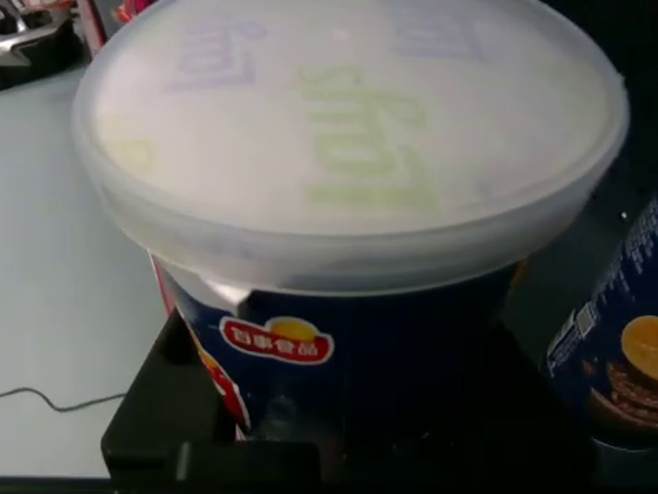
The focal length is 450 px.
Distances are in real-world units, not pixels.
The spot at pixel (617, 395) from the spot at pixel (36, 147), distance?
approx. 216.1 centimeters

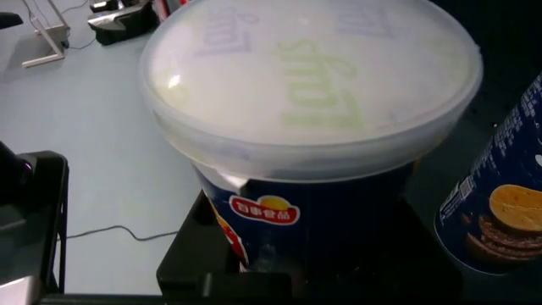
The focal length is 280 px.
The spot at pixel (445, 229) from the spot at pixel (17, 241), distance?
approx. 48.0 centimeters

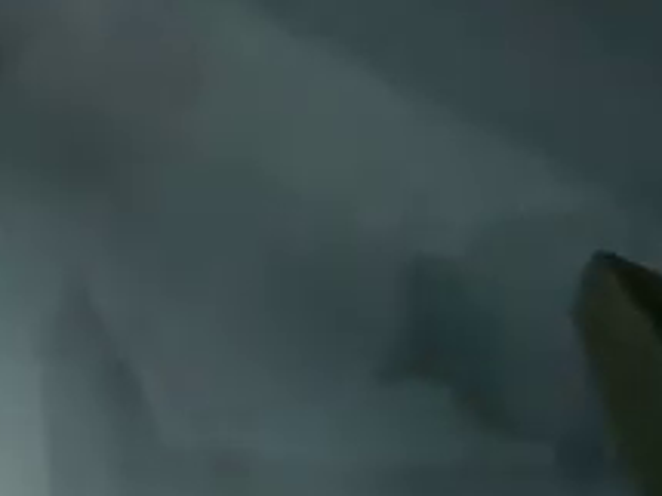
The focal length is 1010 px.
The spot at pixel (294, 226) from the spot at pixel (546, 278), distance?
approx. 5.1 centimeters

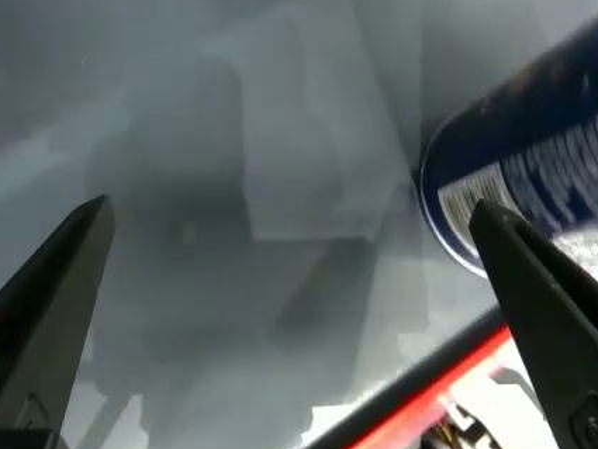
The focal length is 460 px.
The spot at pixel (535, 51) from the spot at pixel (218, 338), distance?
approx. 16.5 centimeters

